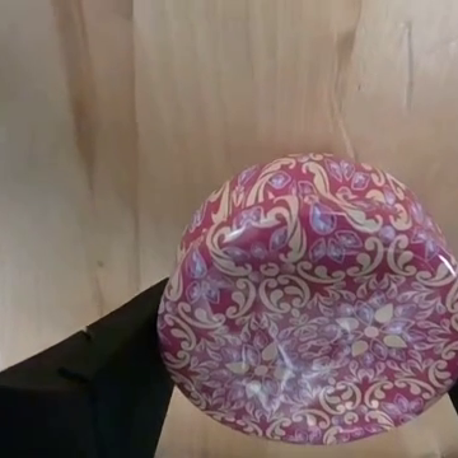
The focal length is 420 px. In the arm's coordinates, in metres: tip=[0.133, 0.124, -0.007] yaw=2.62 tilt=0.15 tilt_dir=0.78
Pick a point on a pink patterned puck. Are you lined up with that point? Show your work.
Pink patterned puck: at (318, 299)
Going straight down, the gripper lands at: (311, 297)
Offset right in the picture ≈ -0.001 m
Offset up in the picture ≈ 0.021 m
Picture right, in the arm's axes = (cos(yaw), sin(yaw)) = (cos(2.62), sin(2.62)) = (-0.867, 0.498)
Picture up, in the arm's axes = (-sin(yaw), cos(yaw)) = (-0.498, -0.867)
Move = offset right * picture right + offset up * picture up = -0.001 * (-0.867, 0.498) + 0.021 * (-0.498, -0.867) = (-0.010, -0.019) m
New position = tip + move = (0.133, 0.124) + (-0.010, -0.019) = (0.123, 0.105) m
Length of the move = sqrt((-0.010)^2 + (-0.019)^2) = 0.021 m
Lined up (within 0.02 m)? 0.021 >= 0.02, so no
